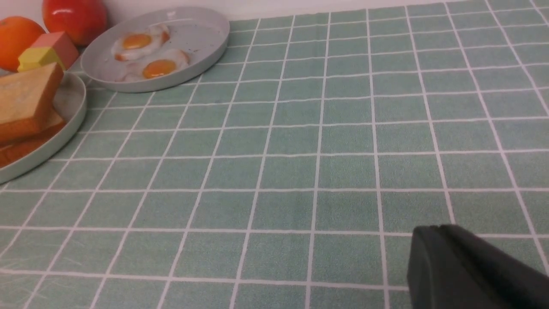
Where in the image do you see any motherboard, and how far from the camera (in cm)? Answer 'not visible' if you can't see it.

not visible

